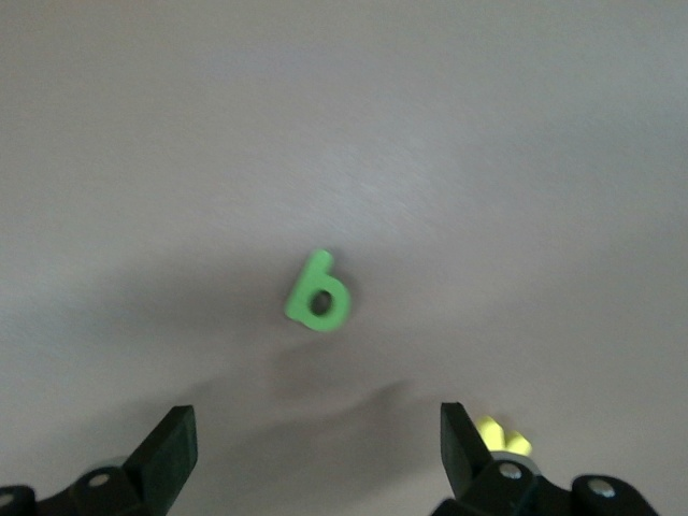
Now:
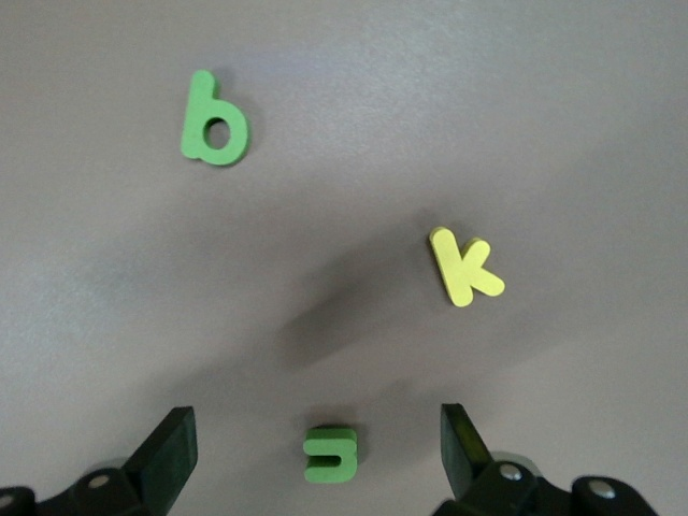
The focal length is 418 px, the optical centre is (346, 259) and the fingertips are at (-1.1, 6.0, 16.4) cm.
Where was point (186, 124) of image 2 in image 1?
[295, 289]
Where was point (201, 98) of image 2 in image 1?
[314, 271]
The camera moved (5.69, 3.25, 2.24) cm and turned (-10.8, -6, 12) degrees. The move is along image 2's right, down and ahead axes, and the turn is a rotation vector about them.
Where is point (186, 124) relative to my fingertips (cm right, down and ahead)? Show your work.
In image 1: (295, 289)
Lens distortion: small
With the camera's turn undone = (295, 289) rotated by (10.8, 6, -12) degrees = (338, 216)
Parallax in x = 338 − 186 = 152 px
Pixels from centre = 338 − 346 = -8 px
Depth = (focal length × move right − pixels from centre × move ahead) ÷ parallax = (418 × 5.69 − (-8) × 2.24) ÷ 152 = (2378.42 − (-17.92)) ÷ 152 = 2396.34 ÷ 152 = 15.8 cm
Right of the camera = (x − centre x) × depth ÷ focal length = (186 − 346) × 15.8 ÷ 418 = -6.0 cm
Down from the camera = (y − centre y) × depth ÷ focal length = (124 − 259) × 15.8 ÷ 418 = -5.1 cm
From the fingertips = (right, down, depth) − fingertips = (-6.0, -5.1, 15.8) − (-1.1, 6.0, 16.4) = (-4.9, -11.1, -0.6) cm
Would closing now pinch that exact spot? no
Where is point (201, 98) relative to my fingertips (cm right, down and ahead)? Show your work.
In image 1: (314, 271)
Lens distortion: small
With the camera's turn undone = (314, 271) rotated by (10.8, 6, -12) degrees = (352, 194)
Parallax in x = 352 − 201 = 151 px
Pixels from centre = 352 − 346 = 6 px
Depth = (focal length × move right − pixels from centre × move ahead) ÷ parallax = (418 × 5.69 − 6 × 2.24) ÷ 151 = (2378.42 − 13.44) ÷ 151 = 2364.98 ÷ 151 = 15.7 cm
Right of the camera = (x − centre x) × depth ÷ focal length = (201 − 346) × 15.7 ÷ 418 = -5.4 cm
Down from the camera = (y − centre y) × depth ÷ focal length = (98 − 259) × 15.7 ÷ 418 = -6.0 cm
From the fingertips = (right, down, depth) − fingertips = (-5.4, -6.0, 15.7) − (-1.1, 6.0, 16.4) = (-4.3, -12.0, -0.7) cm
Would closing now pinch that exact spot? no
